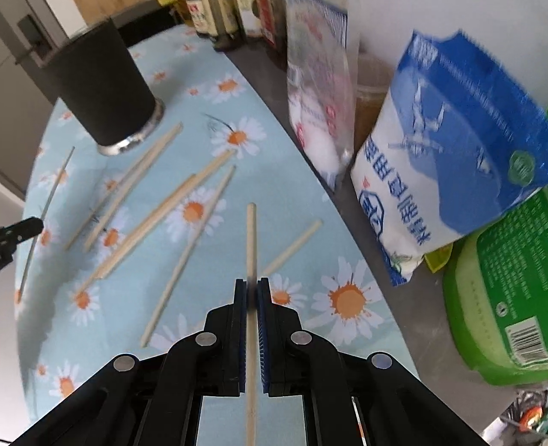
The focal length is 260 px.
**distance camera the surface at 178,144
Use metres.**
0.289 meters.

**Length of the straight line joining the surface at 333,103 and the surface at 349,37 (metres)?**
0.058 meters.

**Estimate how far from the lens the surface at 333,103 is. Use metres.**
0.167 meters.

